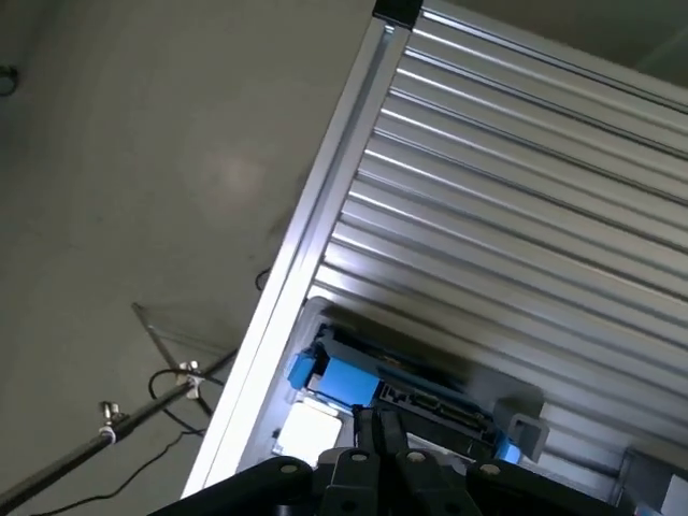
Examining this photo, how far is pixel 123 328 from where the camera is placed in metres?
1.20

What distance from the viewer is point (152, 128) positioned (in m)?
1.25

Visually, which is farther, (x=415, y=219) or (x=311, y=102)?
(x=311, y=102)

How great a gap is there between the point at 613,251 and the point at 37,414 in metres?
1.46

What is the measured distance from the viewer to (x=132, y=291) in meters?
1.21

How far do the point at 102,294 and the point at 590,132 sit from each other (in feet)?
4.13

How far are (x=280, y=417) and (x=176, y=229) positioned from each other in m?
0.99

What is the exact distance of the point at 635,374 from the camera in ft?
1.19

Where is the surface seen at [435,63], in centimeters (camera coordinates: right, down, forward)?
(8.4, -17.9, 37.9)

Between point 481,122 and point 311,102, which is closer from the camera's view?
point 481,122

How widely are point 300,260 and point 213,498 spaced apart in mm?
286

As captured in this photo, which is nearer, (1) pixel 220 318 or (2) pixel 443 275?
(2) pixel 443 275

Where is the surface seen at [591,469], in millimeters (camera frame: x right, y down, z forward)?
(212, 176, 357)

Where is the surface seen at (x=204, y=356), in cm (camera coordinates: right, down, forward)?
(-38.9, 26.3, 118.6)

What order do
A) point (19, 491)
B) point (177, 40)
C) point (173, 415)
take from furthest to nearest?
point (177, 40) > point (173, 415) > point (19, 491)

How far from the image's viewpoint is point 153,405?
2.157 ft

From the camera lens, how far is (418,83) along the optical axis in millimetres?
378

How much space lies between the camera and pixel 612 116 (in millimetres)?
372

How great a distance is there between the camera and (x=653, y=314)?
364mm

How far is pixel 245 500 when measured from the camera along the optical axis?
90mm

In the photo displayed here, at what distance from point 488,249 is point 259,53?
3.765 ft

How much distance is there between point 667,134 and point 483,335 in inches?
9.55

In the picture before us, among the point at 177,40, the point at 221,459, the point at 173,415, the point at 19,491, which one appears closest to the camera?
the point at 221,459
